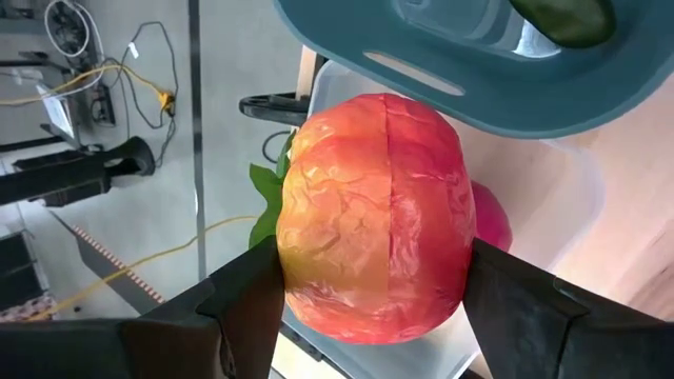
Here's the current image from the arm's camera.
[request] Compute the depth of the teal basket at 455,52 in camera coordinates. Report lengths in inches.
[reply] 6.8
[request] Compute the depth of the green pepper at 574,21 in camera coordinates. Report lengths in inches.
[reply] 5.1
[request] Compute the depth of the red-orange tomato at 375,230 in camera coordinates. Report lengths in inches.
[reply] 3.3
[request] Say whether I should move up or down, in my camera's view, to point at the green pepper at 574,21.
[reply] up
[request] Say whether the arm needs to shift left or right to align with the green pepper at 574,21.
[reply] right
[request] Which horizontal and vertical shift centers the end effector on the teal basket? Report lengths in inches. Count left and down as positive.
[reply] -1.9, -2.5
